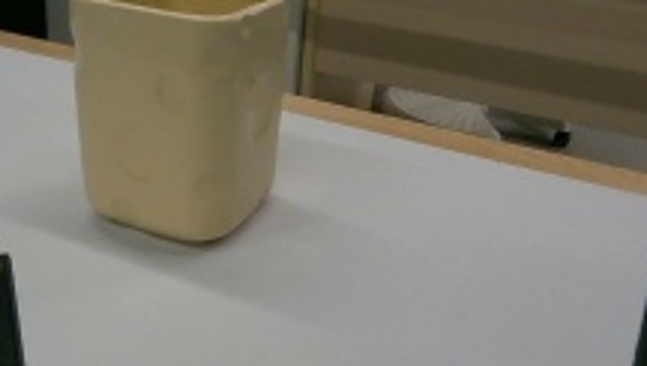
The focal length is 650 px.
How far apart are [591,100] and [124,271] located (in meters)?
1.325

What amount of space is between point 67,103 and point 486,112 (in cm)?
175.4

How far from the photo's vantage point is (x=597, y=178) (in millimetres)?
493

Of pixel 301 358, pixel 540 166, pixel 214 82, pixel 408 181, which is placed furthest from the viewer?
pixel 540 166

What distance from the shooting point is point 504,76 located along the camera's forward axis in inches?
58.07

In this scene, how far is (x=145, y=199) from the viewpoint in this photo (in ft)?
0.979

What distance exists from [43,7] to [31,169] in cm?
153.0

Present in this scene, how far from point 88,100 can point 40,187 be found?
0.087 meters

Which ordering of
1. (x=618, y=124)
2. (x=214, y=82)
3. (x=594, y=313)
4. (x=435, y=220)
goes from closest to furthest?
1. (x=214, y=82)
2. (x=594, y=313)
3. (x=435, y=220)
4. (x=618, y=124)

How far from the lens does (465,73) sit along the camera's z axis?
1506 millimetres

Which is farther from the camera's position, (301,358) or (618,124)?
(618,124)

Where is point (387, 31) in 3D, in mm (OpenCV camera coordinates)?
(143, -342, 1535)

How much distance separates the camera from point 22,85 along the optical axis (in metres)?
0.491

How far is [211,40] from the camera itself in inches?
10.25

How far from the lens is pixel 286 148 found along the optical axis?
1.408ft

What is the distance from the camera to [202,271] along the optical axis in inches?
11.48

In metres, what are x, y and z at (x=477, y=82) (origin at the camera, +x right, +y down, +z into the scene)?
(0.339, -0.220, 1.503)

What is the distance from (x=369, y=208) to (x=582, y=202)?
0.130 metres

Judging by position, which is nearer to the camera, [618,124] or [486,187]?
[486,187]

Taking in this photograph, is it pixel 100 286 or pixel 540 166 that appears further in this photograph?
pixel 540 166

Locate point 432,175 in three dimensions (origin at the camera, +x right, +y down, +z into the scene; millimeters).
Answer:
(67, -4, 412)

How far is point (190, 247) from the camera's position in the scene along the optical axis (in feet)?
1.015

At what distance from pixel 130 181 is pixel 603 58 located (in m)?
1.286
